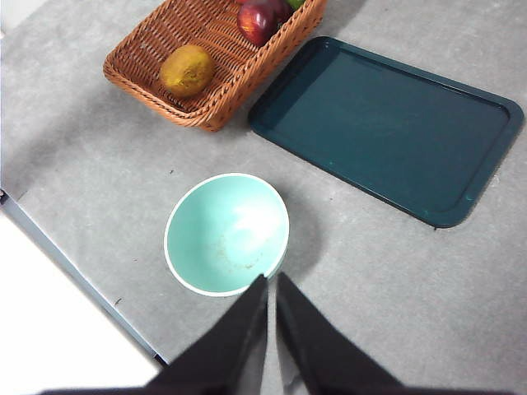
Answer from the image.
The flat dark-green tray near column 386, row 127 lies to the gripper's right.
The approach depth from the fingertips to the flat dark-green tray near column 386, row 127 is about 30.6cm.
